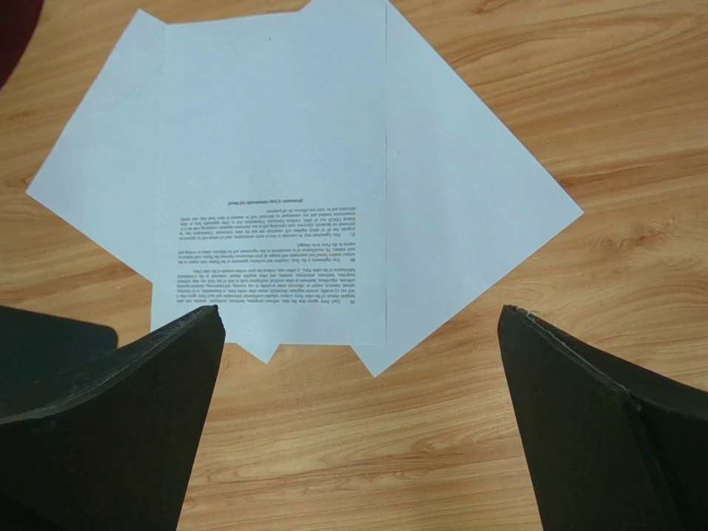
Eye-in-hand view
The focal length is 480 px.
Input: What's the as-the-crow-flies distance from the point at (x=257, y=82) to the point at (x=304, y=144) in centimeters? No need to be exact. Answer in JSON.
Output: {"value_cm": 8}
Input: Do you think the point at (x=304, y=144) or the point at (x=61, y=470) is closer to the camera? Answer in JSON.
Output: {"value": "point at (x=61, y=470)"}
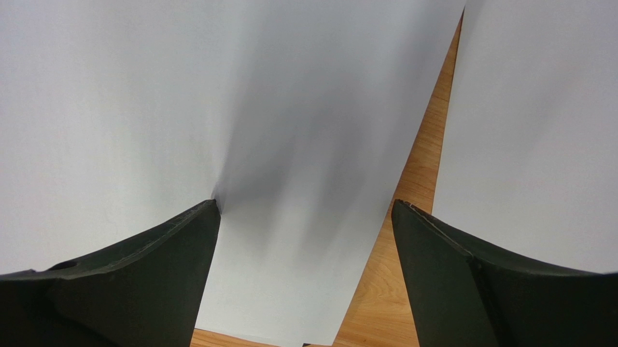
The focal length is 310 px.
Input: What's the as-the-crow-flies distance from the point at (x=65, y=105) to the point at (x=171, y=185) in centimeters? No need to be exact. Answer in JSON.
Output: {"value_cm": 7}
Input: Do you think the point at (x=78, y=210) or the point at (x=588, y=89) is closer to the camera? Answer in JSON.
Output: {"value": "point at (x=588, y=89)"}
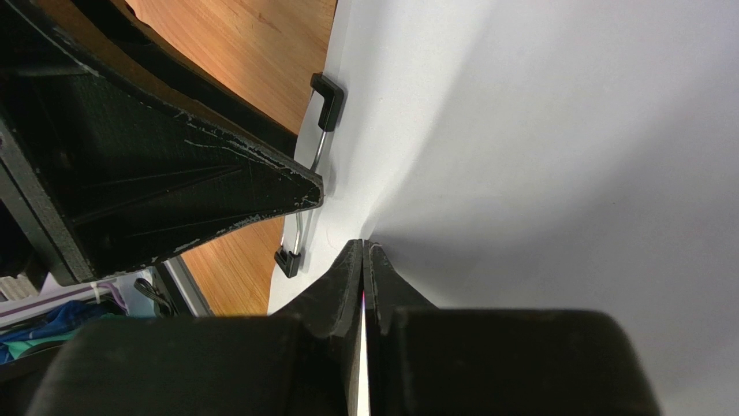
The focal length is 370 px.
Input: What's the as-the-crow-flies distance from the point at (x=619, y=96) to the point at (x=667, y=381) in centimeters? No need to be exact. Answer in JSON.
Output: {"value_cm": 7}
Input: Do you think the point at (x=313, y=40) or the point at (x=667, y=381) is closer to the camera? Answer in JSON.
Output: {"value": "point at (x=667, y=381)"}
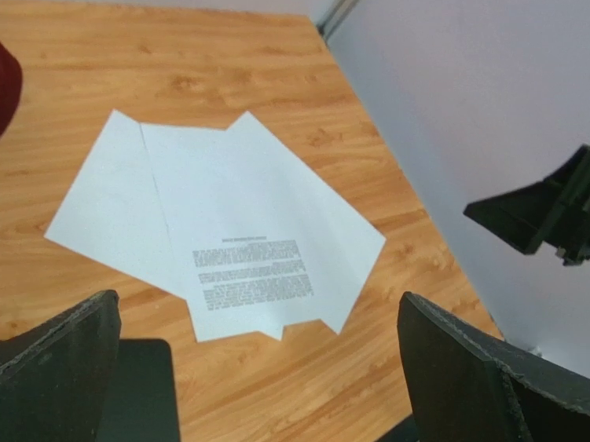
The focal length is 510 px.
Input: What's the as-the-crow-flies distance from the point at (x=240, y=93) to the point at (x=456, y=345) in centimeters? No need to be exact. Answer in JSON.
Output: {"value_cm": 73}
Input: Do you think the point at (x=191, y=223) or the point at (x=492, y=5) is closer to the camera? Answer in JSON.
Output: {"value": "point at (x=191, y=223)"}
